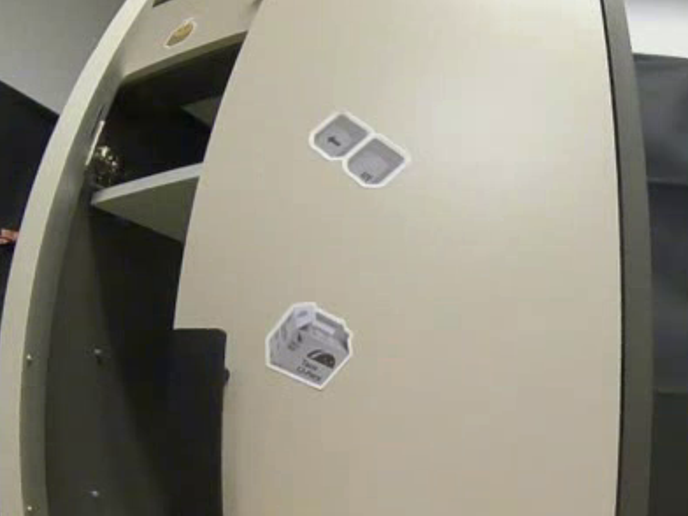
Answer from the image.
Which is nearest the camera out of point 344,350 and point 150,492?
point 344,350
Camera-to-point 539,227 range (centimetres)? Number only.
29.7
What's the camera depth reading for point 683,453 (centimetres)? Number only.
69.4
Determine whether point 471,151 is located at a distance greater than 20 centimetres from the camera. Answer yes or no.
yes
What is the distance between the camera and point 174,57 (centimetres)? Number only.
54.6
how far away is point 67,437 from the camera in this shot
Give it in centimetres. Number only.
47.6
Estimate, in the real 3D scene, the distance from point 539,227 to point 150,492. Give it in centimetres. Number only.
52.2
Point 683,453 to point 344,350, how far (centimetres)? Number only.
70.6
